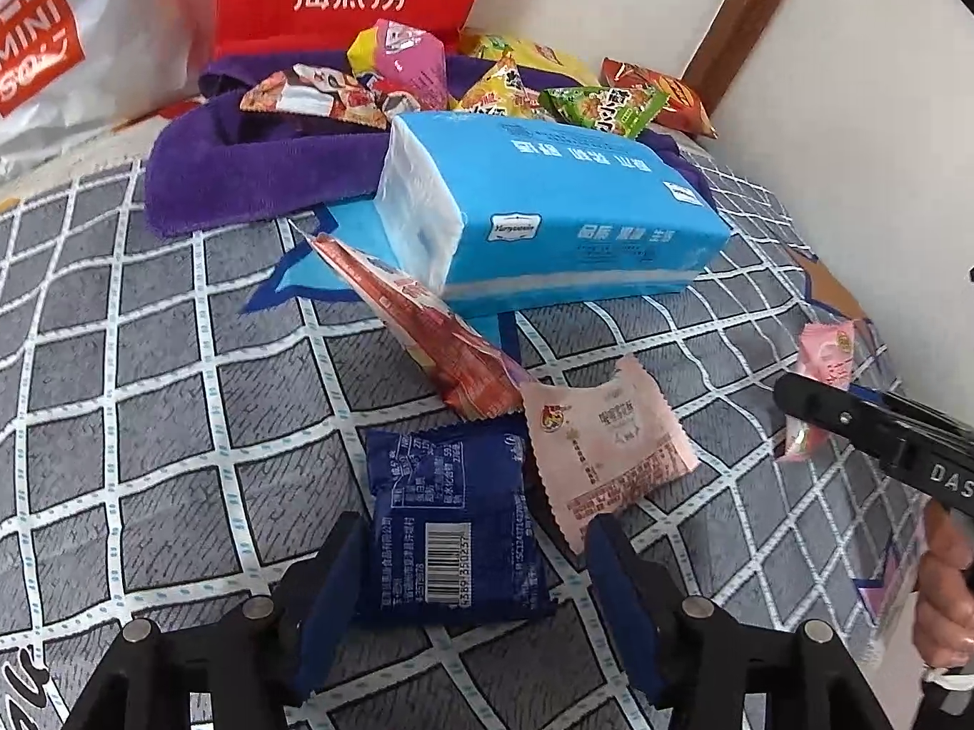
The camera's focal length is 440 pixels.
If the pale pink packet at (x=606, y=443) is going to bump into the dark blue snack packet at (x=455, y=556) by moving sideways, it has to move which way in the picture, left or right?
Answer: left
Suppose I rotate this shot 90° clockwise to make it portrait. Will the dark blue snack packet at (x=455, y=556) sit higher or lower in the frame than the pale pink packet at (x=606, y=443)?
Answer: higher
Suppose a haze effect is added that grows stronger toward the top of the picture; which of the blue tissue pack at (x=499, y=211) or the dark blue snack packet at (x=455, y=556) looks hazier?
Answer: the blue tissue pack
